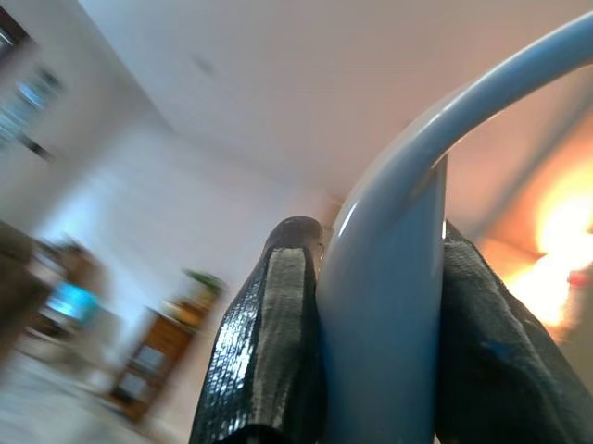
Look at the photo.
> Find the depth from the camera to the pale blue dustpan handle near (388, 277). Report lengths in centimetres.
around 5.8 centimetres
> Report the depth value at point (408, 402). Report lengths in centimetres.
around 6.0 centimetres
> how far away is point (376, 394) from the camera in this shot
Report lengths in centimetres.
around 6.0 centimetres
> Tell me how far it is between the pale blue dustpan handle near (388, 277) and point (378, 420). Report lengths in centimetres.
around 2.4 centimetres
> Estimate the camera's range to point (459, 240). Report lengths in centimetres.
around 7.2 centimetres
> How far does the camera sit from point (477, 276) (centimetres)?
around 6.1 centimetres
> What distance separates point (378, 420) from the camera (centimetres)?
around 6.1 centimetres
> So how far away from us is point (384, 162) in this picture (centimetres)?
around 6.0 centimetres
